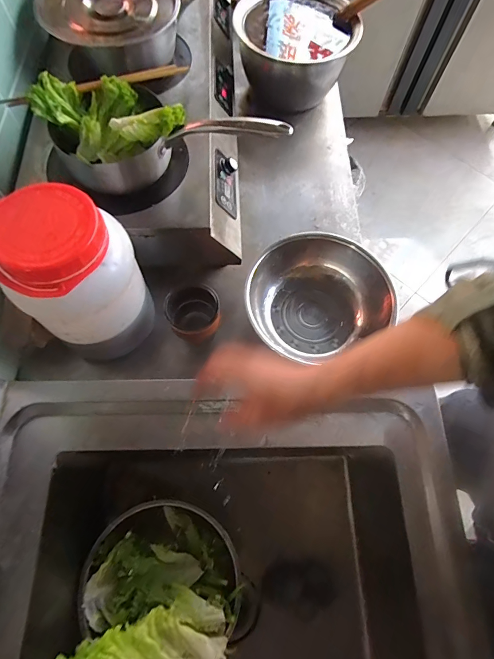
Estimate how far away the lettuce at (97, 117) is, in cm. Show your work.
Edges: (27, 103), (185, 114)
Physical size ≈ 24.7 cm
Apparent size = √((185 - 27)² + (114 - 103)²) = 158 px
Focal length ≈ 360 px
Depth = focal length · physical size / apparent size = 360 · 24.7 / 158 = 56.3 cm
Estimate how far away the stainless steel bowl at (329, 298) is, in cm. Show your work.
Edges: (244, 298), (397, 298)
Physical size ≈ 29.0 cm
Apparent size = 397 - 244 = 153 px
Depth = focal length · physical size / apparent size = 360 · 29.0 / 153 = 68.2 cm
